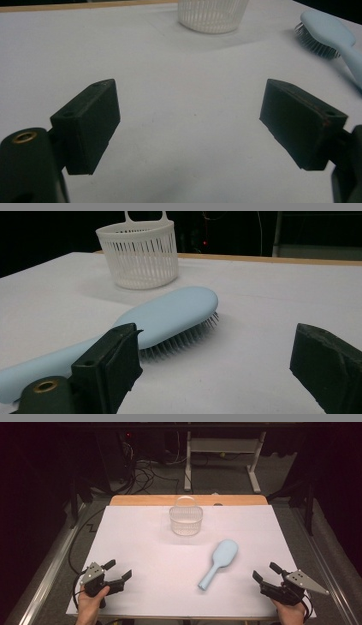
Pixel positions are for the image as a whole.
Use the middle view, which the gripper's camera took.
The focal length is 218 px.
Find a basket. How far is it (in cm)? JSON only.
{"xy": [138, 256], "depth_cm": 33.4}
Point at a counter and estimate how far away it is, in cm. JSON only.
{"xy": [265, 326], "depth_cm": 25.4}
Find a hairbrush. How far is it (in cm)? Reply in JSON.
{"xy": [156, 324], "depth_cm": 20.6}
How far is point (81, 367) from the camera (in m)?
0.065
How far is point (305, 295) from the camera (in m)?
0.304
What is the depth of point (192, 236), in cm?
181.8
